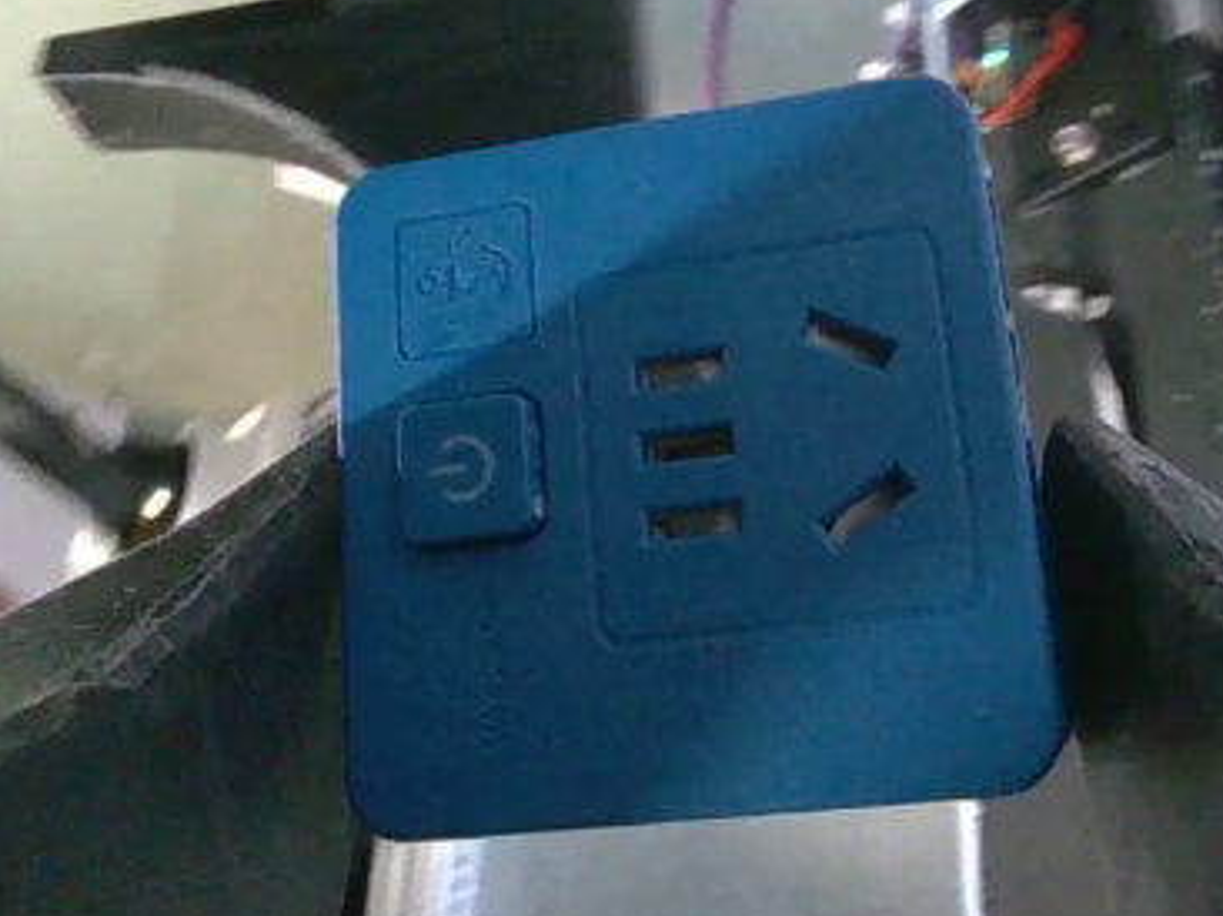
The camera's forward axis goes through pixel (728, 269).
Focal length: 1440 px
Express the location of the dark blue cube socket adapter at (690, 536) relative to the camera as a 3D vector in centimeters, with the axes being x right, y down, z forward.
(-0.3, 2.1, 11.6)
